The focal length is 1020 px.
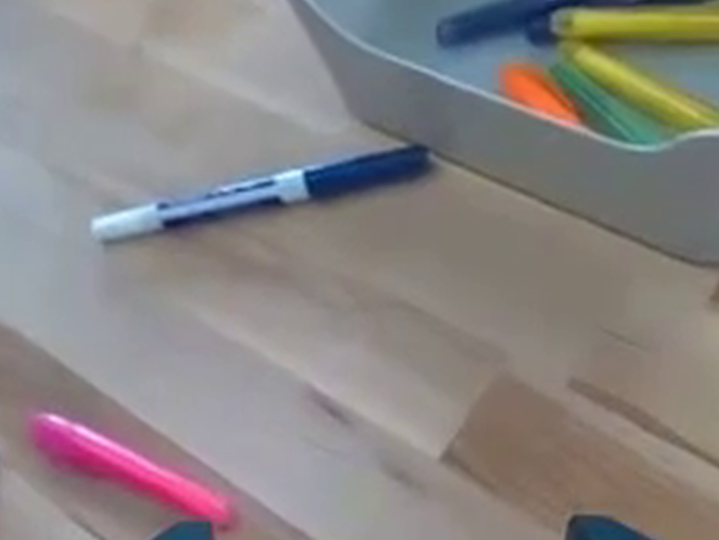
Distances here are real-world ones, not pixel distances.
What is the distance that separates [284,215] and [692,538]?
0.626 ft

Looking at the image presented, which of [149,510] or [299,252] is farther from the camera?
[299,252]

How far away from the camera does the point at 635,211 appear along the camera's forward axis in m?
0.339

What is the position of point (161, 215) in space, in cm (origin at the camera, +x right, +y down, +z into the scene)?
(-7.8, -2.1, 40.3)

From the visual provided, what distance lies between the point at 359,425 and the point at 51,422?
11.4 cm

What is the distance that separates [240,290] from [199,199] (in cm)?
4.2

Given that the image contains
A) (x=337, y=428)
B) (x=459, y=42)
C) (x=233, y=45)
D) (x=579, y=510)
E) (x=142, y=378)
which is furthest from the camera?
(x=233, y=45)

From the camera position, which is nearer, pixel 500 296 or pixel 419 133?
pixel 500 296

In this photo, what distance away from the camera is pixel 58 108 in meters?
0.462

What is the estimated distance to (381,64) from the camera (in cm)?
35.9

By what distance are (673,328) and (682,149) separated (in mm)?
71

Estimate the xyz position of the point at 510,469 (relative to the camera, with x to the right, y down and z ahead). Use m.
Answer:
(0.048, 0.065, 0.326)

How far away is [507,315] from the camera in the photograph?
355 millimetres

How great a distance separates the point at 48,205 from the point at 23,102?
6.5 centimetres

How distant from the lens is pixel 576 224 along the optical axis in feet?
1.206

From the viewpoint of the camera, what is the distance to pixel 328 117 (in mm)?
420

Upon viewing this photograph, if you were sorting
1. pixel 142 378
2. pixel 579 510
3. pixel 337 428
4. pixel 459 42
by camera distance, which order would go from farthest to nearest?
pixel 459 42 > pixel 142 378 > pixel 337 428 > pixel 579 510

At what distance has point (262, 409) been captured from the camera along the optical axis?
1.175 ft

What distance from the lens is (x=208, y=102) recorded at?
17.36 inches

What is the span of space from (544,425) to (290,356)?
0.094 m

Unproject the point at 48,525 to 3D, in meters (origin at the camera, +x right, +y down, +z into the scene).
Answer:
(-0.112, 0.092, 0.353)

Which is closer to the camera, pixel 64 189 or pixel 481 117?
pixel 481 117

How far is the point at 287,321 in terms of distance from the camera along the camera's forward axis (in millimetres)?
375
